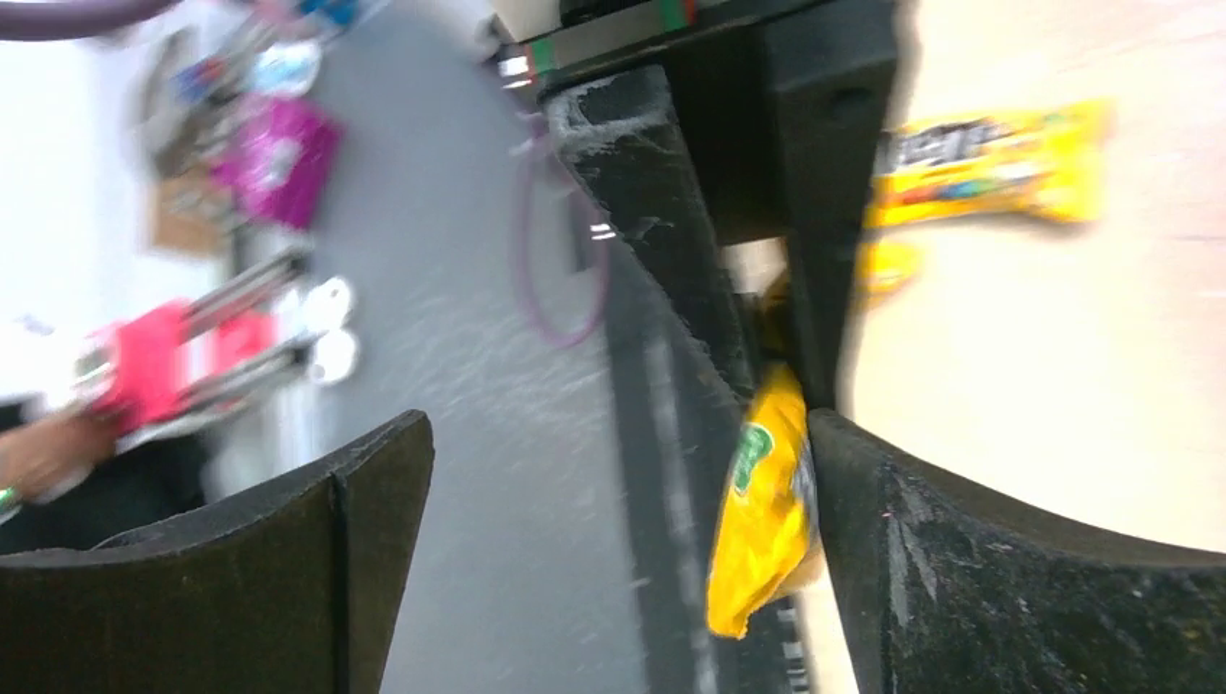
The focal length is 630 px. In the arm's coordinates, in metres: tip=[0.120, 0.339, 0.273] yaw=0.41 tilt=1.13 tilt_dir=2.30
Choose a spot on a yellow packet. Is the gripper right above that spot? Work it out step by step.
Yellow packet: pixel (993, 159)
Spot straight below the gripper: (874, 433)
Offset right in the picture ≈ 0.072 m
Offset up in the picture ≈ 0.136 m
Picture right, in the arm's axes = (cos(yaw), sin(yaw)) = (cos(0.41), sin(0.41)) = (0.917, 0.399)
Picture up, in the arm's axes = (-sin(yaw), cos(yaw)) = (-0.399, 0.917)
Move = offset right × picture right + offset up × picture up = 0.072 × (0.917, 0.399) + 0.136 × (-0.399, 0.917) = (0.012, 0.153) m
Goal = tip + move = (0.120, 0.339) + (0.012, 0.153) = (0.132, 0.492) m
Length of the move = √(0.012² + 0.153²) = 0.153 m
Lined up (within 0.02 m)? 0.153 ≥ 0.02, so no
